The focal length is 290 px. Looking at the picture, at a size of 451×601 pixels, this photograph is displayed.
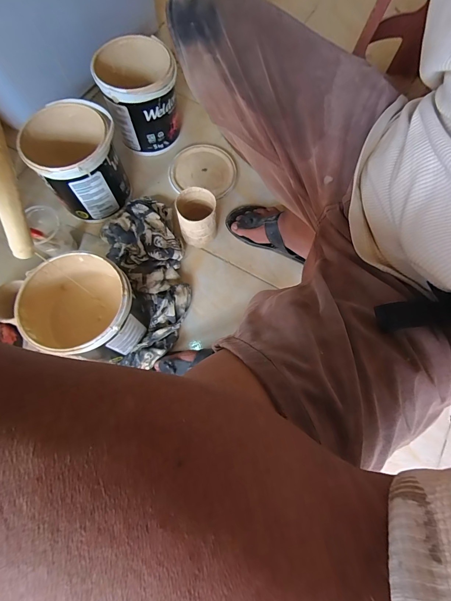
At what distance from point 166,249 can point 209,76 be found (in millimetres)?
334

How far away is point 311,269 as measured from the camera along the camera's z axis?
0.432 metres

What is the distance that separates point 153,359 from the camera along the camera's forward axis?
24.28 inches

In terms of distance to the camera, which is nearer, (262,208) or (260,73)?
(260,73)

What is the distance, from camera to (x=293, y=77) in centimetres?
40.0

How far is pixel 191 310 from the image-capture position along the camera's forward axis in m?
0.674

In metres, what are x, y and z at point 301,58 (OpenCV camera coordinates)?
(0.102, -0.324, 0.394)

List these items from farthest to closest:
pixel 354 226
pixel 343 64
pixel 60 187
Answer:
1. pixel 60 187
2. pixel 343 64
3. pixel 354 226

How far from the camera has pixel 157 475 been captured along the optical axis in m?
0.086

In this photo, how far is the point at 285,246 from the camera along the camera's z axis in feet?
2.244

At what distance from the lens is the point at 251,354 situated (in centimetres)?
22.1

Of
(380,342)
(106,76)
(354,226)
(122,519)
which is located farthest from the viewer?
(106,76)

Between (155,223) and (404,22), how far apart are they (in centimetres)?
85.7

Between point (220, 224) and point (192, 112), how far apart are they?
354 millimetres

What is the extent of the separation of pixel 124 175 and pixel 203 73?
34.9 cm

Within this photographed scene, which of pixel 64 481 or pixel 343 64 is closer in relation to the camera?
pixel 64 481

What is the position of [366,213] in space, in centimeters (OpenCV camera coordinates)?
(16.3, -10.1, 33.9)

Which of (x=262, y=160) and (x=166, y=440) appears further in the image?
(x=262, y=160)

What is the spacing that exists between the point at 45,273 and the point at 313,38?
553 millimetres

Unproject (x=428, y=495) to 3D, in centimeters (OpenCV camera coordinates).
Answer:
(7.0, 6.7, 10.1)

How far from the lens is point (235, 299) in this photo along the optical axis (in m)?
0.696

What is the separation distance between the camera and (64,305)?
576 mm

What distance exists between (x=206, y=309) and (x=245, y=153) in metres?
0.339
